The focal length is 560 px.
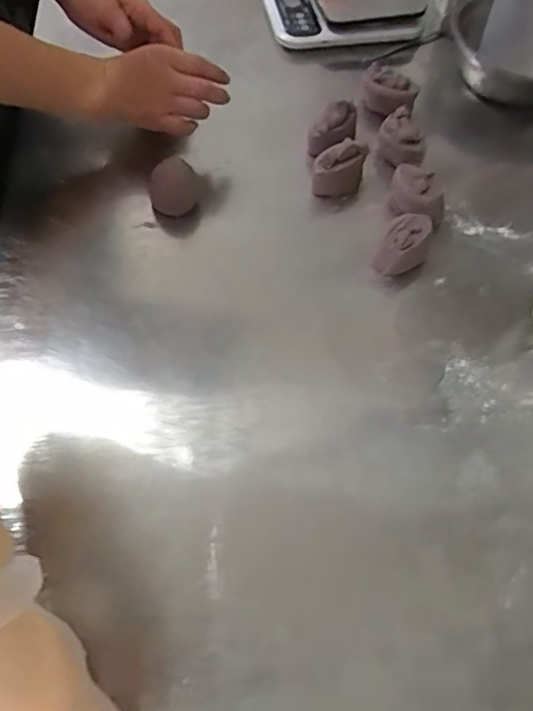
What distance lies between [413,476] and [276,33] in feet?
2.004

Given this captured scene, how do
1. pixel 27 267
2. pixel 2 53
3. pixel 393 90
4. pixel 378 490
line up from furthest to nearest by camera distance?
pixel 393 90 > pixel 27 267 > pixel 2 53 > pixel 378 490

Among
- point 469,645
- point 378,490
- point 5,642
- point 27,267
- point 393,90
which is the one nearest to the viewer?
point 5,642

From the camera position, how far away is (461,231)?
1.934ft

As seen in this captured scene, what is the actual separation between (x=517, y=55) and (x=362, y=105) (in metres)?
0.265

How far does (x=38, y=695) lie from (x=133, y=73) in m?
0.546

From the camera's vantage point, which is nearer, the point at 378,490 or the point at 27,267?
the point at 378,490

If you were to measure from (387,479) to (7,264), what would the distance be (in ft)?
1.408

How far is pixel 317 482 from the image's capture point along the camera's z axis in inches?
17.77

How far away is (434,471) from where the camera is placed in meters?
0.457

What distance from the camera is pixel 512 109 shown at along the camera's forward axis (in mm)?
699

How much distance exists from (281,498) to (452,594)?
0.144m

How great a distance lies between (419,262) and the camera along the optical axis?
56.1cm

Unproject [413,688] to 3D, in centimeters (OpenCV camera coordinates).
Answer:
(10.0, 22.5, 37.9)

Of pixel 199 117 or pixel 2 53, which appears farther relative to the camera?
pixel 199 117

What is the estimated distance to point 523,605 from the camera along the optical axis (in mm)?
411

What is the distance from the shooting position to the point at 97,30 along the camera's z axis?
63.3 centimetres

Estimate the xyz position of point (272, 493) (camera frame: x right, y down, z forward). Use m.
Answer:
(0.005, 0.111, 0.451)

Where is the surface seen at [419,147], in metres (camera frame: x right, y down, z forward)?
(0.166, -0.225, 0.607)

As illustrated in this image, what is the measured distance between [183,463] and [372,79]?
50.1cm

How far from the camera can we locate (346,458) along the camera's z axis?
0.471 meters

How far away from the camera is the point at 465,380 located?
0.503 meters

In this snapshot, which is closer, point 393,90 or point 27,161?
point 393,90
